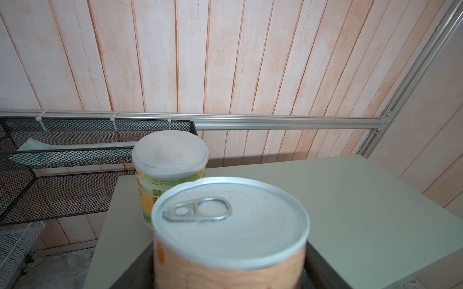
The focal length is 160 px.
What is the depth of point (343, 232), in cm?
22.1
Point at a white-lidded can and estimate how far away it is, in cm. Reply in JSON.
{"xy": [232, 227], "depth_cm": 7.1}
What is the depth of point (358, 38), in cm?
45.5
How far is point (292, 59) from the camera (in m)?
0.434
